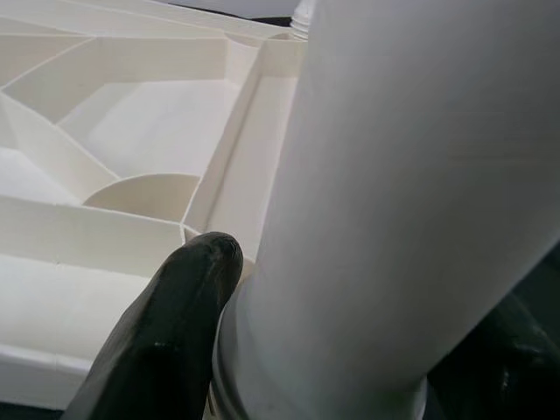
which one is more distant point <195, 251> or point <78, 263>
Answer: point <78, 263>
Point <217, 234> to point <276, 385>, how far (metres)?
Answer: 0.040
What's the depth of point <276, 385> in this frame (metres)?
Answer: 0.061
Between point <218, 327> and point <533, 122>, which is at greater depth?
Answer: point <218, 327>
From this vantage point, how far off is point <218, 329> (metres)?
Answer: 0.070
How much distance separates the camera from point <217, 234> (metres)?
Answer: 0.090
